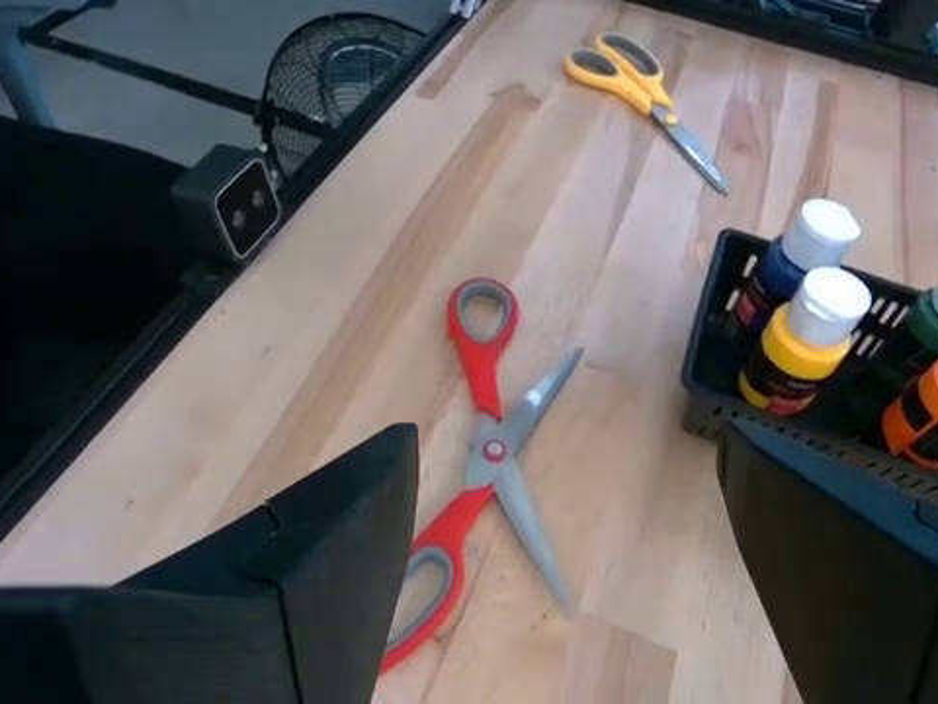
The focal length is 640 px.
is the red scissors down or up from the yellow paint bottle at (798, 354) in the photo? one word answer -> down
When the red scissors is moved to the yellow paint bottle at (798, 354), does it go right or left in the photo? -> right
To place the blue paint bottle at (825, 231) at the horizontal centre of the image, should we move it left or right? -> left
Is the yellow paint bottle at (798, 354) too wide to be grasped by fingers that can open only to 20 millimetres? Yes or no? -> yes
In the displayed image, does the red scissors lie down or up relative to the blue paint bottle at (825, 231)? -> down
